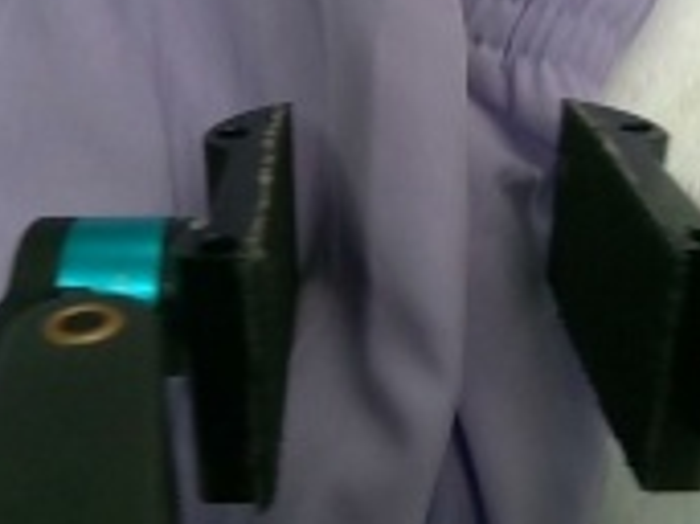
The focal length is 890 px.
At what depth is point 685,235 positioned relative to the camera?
0.071 meters

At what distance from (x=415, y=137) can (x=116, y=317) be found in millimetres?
46

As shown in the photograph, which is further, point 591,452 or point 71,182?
point 71,182

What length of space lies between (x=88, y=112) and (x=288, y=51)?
1.14 inches

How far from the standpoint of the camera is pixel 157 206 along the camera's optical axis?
4.38 inches

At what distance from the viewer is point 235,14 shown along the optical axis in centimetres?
12.1

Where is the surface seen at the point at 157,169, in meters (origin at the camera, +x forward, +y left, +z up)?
(0.114, 0.025, 0.012)

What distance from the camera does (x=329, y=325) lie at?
100 mm

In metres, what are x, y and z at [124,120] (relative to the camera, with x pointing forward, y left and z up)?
(0.119, 0.030, 0.019)

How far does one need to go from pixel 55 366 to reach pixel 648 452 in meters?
0.049

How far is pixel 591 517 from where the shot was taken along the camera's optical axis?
0.091 meters

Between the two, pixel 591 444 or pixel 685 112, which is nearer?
pixel 591 444

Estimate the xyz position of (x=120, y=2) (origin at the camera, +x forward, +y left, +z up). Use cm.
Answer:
(12.8, 3.3, 3.8)

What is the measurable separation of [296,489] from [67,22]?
0.253 feet

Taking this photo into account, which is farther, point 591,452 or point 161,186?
point 161,186

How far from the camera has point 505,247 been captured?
0.102 meters

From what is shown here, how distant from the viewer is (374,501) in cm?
9.0

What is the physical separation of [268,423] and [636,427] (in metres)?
0.032

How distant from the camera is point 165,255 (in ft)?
0.253

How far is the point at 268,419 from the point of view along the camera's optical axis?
7.9 centimetres

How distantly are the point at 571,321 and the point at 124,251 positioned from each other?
4.6cm
